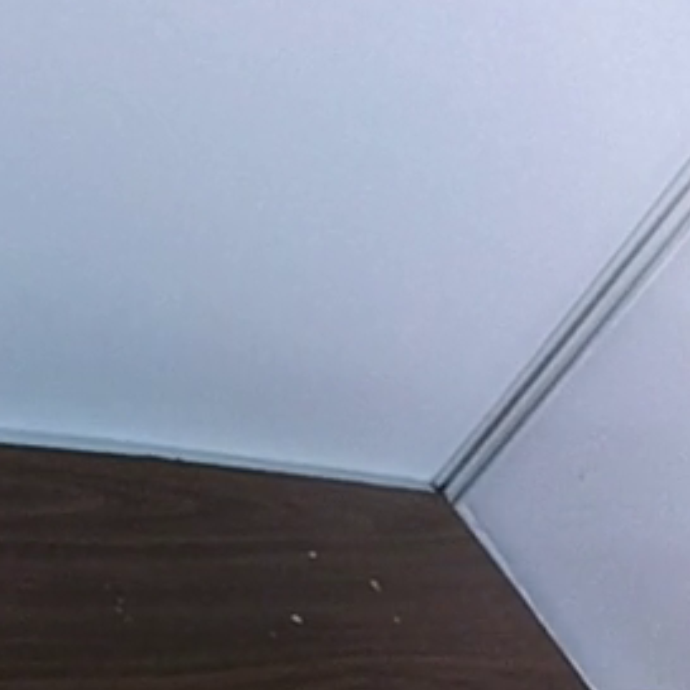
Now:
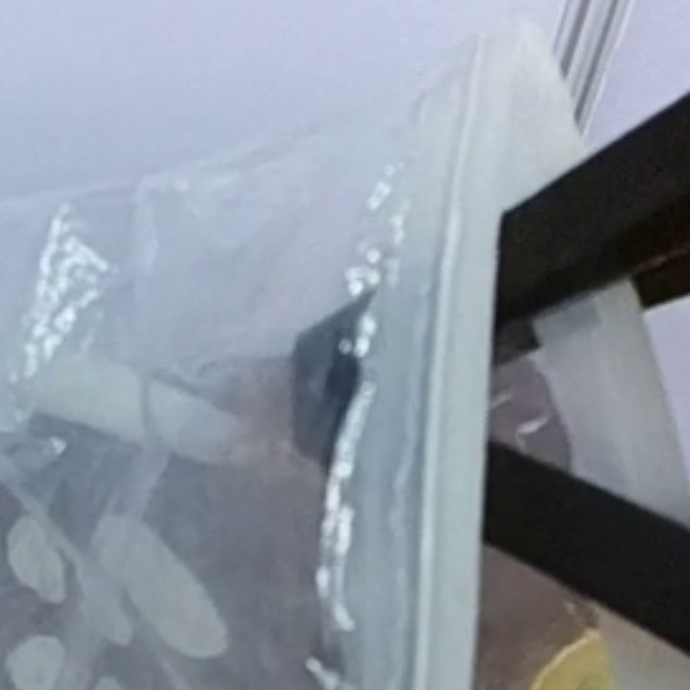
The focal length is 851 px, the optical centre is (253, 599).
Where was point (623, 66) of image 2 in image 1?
[610, 347]
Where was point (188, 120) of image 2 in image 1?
[347, 297]
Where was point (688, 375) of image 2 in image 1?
[594, 575]
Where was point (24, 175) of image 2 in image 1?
[237, 294]
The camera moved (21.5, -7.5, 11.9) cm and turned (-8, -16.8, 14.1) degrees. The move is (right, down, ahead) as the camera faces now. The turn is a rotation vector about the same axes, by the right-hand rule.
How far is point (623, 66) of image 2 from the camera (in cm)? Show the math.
Same point in image 1: (610, 347)
Lens distortion: too large to triangulate
Depth by eye ≈ 49.9 cm
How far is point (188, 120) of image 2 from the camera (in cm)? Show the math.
Same point in image 1: (347, 297)
Lens distortion: too large to triangulate
Depth by eye ≈ 43.9 cm
